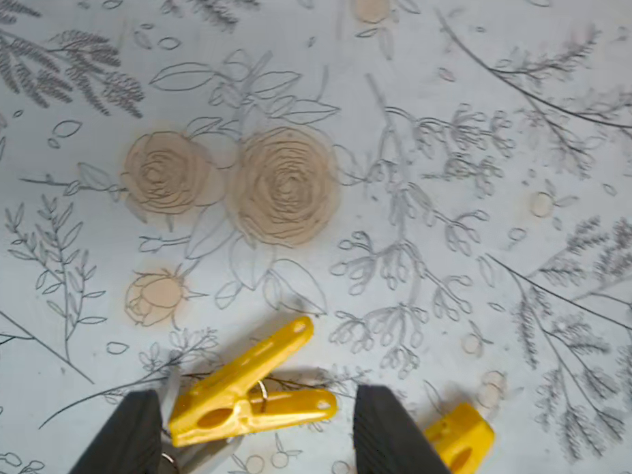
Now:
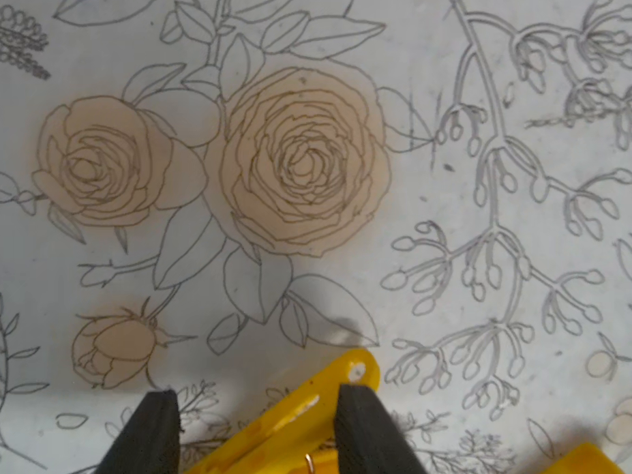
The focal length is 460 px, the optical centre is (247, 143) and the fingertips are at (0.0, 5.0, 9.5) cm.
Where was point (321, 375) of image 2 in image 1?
[281, 330]
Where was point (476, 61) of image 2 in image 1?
[391, 135]
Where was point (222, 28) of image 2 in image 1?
[245, 100]
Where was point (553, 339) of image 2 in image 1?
[441, 322]
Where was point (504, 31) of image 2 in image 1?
[408, 119]
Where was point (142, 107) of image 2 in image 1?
[193, 141]
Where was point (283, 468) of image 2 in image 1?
[243, 386]
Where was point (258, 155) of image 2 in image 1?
[259, 177]
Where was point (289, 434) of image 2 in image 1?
[251, 367]
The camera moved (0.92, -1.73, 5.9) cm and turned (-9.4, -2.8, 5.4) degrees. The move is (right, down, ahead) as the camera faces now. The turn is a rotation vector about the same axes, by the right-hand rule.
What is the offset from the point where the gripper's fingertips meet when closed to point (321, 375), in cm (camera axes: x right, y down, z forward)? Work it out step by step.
Match in image 1: (281, 330)
Lens distortion: small
Without the rotation = (281, 330) rotated by (9.4, 2.8, -5.4) degrees = (315, 243)
Shift in y = 243 - 375 = -132 px
Pixels from centre = 243 - 143 = 100 px
Depth = (focal length * move down - pixels from centre * move ahead) / shift = (460 * (-1.73) - 100 * 5.9) / (-132) = (-795.8 - 590) / (-132) = -1385.8 / (-132) = 10.5 cm
Right of the camera ~ 1.7 cm
Down from the camera ~ 5.0 cm
From the fingertips = (right, down, depth) - fingertips = (1.7, 5.0, 10.5) - (0.0, 5.0, 9.5) = (1.7, 0.0, 1.0) cm
Would the fingertips close on that exact spot? maybe
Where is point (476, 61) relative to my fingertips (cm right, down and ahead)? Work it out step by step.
Match in image 1: (391, 135)
Lens distortion: small
Without the rotation = (391, 135) rotated by (9.4, 2.8, -5.4) degrees = (414, 43)
Shift in x = 414 - 476 = -62 px
Pixels from centre = 414 - 247 = 167 px
Depth = (focal length * move right - pixels from centre * move ahead) / shift = (460 * 0.92 - 167 * 5.9) / (-62) = (423.2 - 985.3) / (-62) = -562.1 / (-62) = 9.1 cm
Right of the camera = (x - centre x) * depth / focal length = (476 - 247) * 9.1 / 460 = 4.5 cm
Down from the camera = (y - centre y) * depth / focal length = (61 - 143) * 9.1 / 460 = -1.6 cm
From the fingertips = (right, down, depth) - fingertips = (4.5, -1.6, 9.1) - (0.0, 5.0, 9.5) = (4.5, -6.6, -0.4) cm
Would the fingertips close on that exact spot? no
